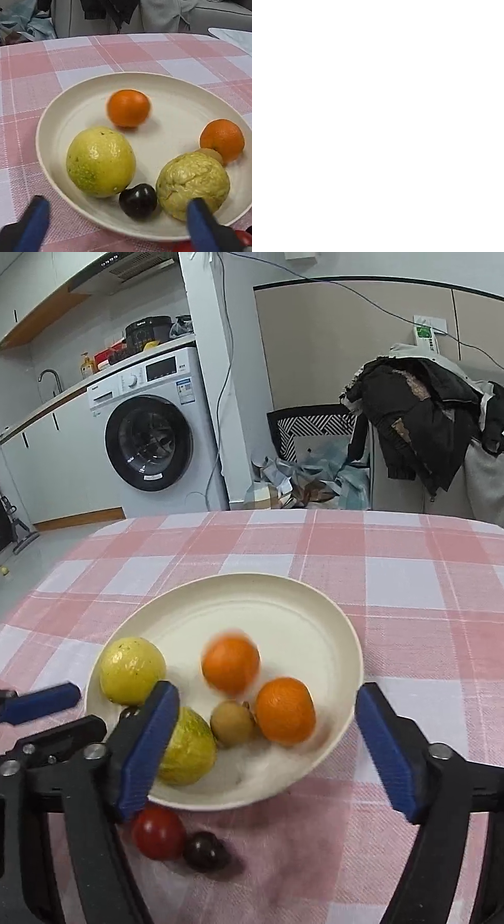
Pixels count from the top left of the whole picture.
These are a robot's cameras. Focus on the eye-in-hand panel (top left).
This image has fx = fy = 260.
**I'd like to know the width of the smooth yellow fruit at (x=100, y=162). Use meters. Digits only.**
0.045

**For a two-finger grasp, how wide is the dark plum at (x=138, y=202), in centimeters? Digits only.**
2.5

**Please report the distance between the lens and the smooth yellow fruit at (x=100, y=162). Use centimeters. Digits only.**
16.0

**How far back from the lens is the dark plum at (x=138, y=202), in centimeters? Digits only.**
16.5

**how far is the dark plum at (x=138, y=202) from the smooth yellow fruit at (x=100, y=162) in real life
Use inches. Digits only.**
1.4

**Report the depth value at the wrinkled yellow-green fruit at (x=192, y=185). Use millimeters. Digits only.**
149

